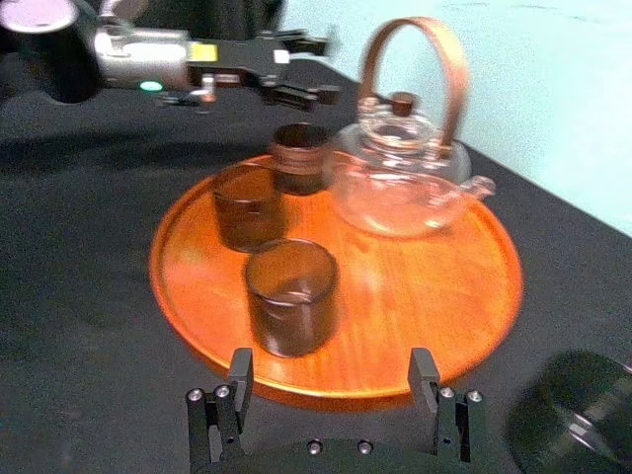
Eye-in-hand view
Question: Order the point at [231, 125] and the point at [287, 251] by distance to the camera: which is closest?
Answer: the point at [287, 251]

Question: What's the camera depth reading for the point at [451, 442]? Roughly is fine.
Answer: 139 millimetres

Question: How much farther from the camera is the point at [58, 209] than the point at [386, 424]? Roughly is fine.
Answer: 174 millimetres

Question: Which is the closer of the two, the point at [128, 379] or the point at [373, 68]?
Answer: the point at [128, 379]

